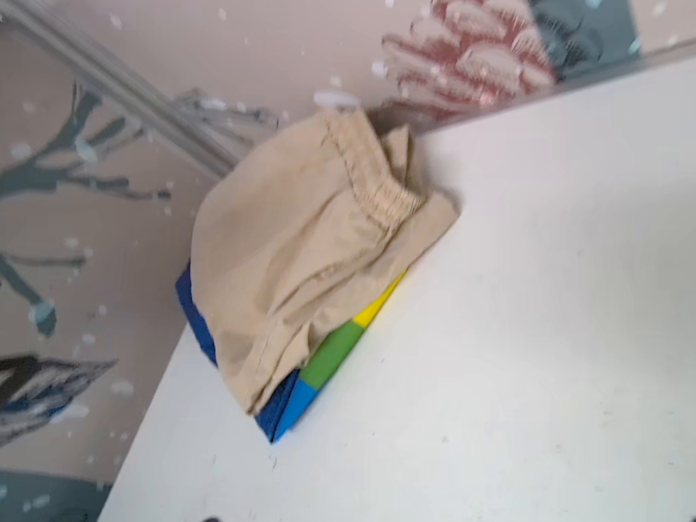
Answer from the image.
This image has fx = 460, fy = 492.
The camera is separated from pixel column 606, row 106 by 37.2cm.
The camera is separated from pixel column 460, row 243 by 42.3cm.
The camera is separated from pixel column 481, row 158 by 45.5cm.
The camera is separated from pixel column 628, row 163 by 33.1cm.
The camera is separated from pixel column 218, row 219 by 58.1cm.
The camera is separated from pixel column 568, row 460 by 26.6cm.
